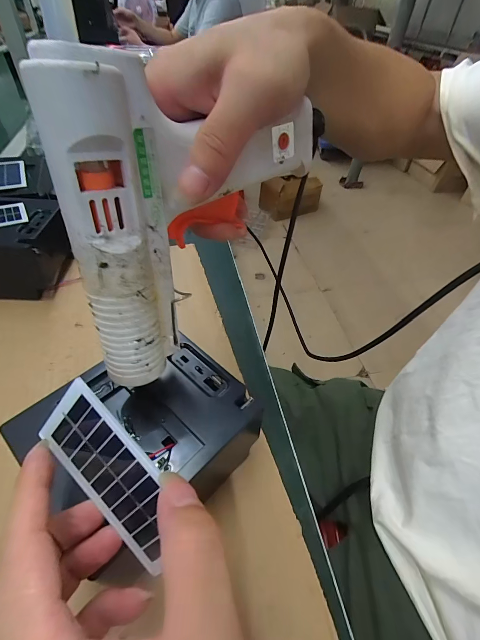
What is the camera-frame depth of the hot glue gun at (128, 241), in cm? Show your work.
Edges: (130, 48), (130, 389)
Actual size parallel to the image plane ≈ 21.2 cm
Size in the image = 389 − 48 = 341 px
Focal length ≈ 310 px
Distance from the camera = focal length × actual size / size in the image = 310 × 21.2 / 341 = 19.3 cm
